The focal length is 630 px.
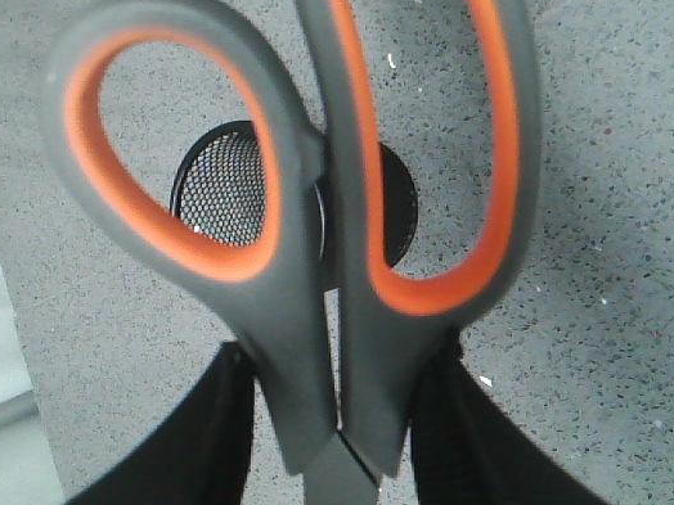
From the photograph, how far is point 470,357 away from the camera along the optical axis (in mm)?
332

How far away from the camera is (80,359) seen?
1.661ft

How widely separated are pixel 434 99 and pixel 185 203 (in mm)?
136

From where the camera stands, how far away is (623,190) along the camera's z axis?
0.927ft

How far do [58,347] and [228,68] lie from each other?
0.484 m

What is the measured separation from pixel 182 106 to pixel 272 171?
1.125 feet

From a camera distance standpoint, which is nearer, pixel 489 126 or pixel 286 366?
pixel 286 366

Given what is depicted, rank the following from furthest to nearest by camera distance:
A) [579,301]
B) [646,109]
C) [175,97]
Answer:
[175,97], [579,301], [646,109]

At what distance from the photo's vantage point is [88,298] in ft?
1.620

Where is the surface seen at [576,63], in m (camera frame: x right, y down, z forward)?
(0.109, -0.086, 0.286)

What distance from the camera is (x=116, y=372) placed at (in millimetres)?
485

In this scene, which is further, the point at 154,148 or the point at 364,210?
the point at 154,148

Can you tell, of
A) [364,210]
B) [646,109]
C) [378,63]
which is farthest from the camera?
[378,63]

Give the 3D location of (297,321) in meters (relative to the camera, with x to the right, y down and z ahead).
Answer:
(-0.007, 0.012, 0.112)

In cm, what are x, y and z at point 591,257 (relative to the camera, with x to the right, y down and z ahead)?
(11.7, 0.2, 29.4)

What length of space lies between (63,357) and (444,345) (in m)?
0.472

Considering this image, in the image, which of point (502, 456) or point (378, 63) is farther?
point (378, 63)

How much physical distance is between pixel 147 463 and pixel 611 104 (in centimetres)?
26.6

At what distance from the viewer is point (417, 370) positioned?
0.115 meters

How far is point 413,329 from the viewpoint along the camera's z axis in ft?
0.366

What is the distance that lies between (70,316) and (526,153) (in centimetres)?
47.5

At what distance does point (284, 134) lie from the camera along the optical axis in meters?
0.099

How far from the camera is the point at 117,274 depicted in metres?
0.473
